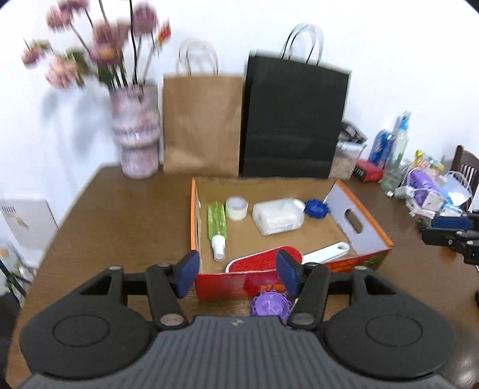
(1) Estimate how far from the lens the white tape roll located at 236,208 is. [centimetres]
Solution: Approximately 44.1 cm.
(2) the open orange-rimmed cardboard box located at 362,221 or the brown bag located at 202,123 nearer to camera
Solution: The open orange-rimmed cardboard box.
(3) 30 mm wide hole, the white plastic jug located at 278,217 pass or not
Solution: Nope.
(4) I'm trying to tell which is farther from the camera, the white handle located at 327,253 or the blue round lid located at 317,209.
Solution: The blue round lid.
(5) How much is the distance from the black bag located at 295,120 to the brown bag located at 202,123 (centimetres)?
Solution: Approximately 23.2 cm.
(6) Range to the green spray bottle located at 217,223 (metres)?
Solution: Approximately 0.401 m.
